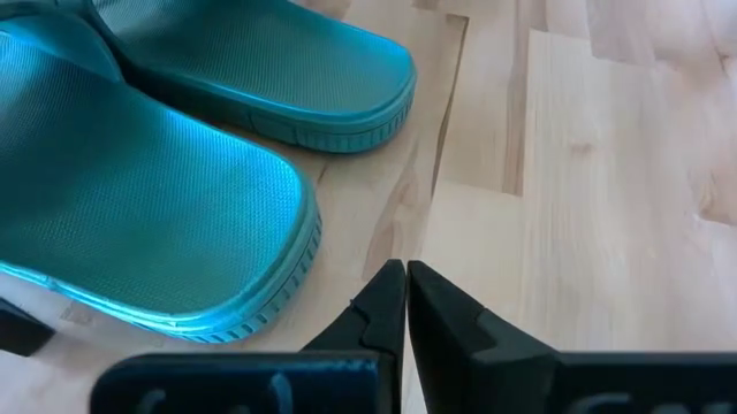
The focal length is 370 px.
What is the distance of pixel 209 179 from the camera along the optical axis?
0.507ft

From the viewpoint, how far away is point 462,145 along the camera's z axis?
20.8 cm

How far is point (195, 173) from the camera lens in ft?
0.51

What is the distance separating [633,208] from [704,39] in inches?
7.62

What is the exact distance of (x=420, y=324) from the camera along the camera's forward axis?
0.278ft

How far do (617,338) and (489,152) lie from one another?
10.7 cm

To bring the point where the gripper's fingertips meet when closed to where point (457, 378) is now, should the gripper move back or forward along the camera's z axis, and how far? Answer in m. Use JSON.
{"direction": "back", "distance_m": 0.047}

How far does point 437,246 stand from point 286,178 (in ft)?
0.24

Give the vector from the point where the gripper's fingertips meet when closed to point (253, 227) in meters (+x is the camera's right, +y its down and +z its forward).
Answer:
(-0.056, -0.013, 0.034)

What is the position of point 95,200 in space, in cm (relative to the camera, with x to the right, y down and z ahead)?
(-11.1, -0.4, 14.8)

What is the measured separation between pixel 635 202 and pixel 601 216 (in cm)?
2.3

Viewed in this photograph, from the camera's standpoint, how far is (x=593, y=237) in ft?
0.58

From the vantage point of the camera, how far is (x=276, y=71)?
0.19 metres

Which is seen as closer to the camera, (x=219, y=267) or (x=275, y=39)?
(x=219, y=267)

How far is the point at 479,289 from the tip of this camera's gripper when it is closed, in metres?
0.07

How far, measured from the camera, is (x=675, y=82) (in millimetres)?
247

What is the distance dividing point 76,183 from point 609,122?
27.7 centimetres

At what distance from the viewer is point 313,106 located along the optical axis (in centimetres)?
17.8

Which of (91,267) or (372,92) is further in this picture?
(372,92)

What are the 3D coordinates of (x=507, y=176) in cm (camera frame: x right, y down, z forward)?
(7.1, -1.8, 19.6)

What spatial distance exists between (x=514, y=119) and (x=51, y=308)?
24.5cm

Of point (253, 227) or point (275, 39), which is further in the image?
point (275, 39)

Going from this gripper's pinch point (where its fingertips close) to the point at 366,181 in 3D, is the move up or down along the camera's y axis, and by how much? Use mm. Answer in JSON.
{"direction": "up", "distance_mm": 34}

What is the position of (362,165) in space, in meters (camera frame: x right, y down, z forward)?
(-0.005, -0.024, 0.198)

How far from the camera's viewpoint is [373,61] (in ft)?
0.65
